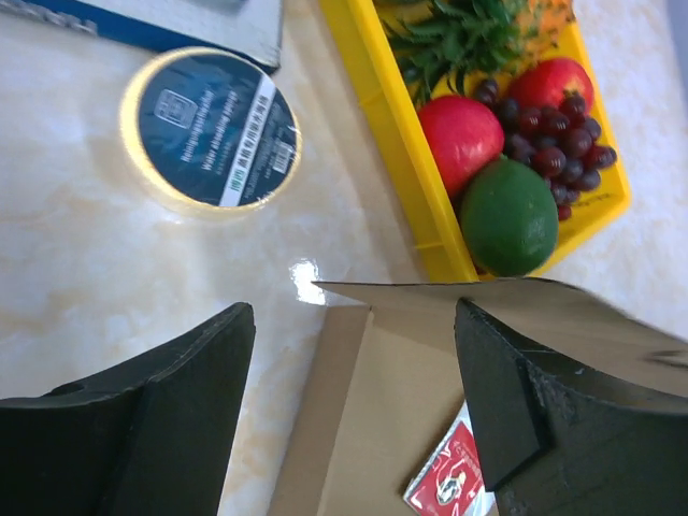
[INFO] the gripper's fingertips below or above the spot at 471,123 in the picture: below
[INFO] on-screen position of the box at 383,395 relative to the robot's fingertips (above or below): below
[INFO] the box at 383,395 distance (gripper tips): 21cm
